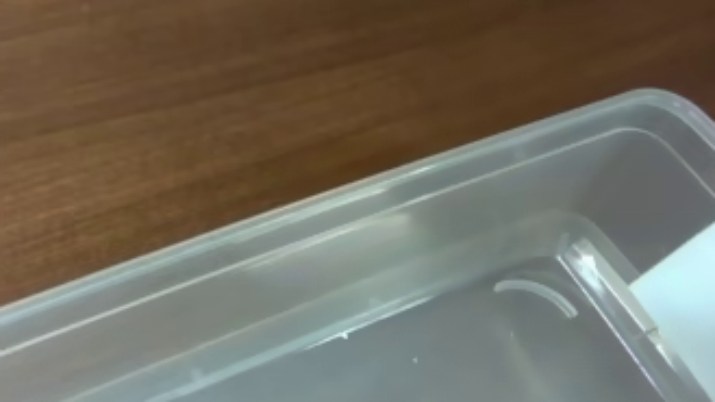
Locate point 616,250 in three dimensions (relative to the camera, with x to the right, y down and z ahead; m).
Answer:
(0.110, 0.022, 0.318)

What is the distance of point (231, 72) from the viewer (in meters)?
0.384

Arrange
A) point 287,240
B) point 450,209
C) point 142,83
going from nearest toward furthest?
point 287,240
point 450,209
point 142,83

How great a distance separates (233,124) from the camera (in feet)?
1.197

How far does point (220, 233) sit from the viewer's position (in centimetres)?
20.5

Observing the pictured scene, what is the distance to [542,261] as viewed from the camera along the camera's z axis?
0.341 metres

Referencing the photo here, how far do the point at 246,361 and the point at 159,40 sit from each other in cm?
19.7

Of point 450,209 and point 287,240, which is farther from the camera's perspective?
point 450,209

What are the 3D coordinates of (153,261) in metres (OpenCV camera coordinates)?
(-0.058, 0.017, 0.195)

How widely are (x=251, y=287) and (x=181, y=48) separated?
0.668 ft

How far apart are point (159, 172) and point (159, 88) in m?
0.055

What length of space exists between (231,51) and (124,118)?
7.5 cm

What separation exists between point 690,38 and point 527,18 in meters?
0.108

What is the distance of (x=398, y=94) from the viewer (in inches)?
15.77

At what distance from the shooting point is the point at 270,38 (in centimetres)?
40.5

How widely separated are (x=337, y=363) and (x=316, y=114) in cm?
14.3

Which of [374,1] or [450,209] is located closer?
[450,209]

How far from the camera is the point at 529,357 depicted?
31.8 centimetres

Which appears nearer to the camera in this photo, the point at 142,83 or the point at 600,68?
the point at 142,83

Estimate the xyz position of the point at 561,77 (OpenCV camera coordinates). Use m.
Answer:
(0.118, -0.072, 0.435)

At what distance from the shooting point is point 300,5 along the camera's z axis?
16.76 inches

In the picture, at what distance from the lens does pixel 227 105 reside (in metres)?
0.371

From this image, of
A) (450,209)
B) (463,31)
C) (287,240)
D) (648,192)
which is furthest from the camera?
(463,31)
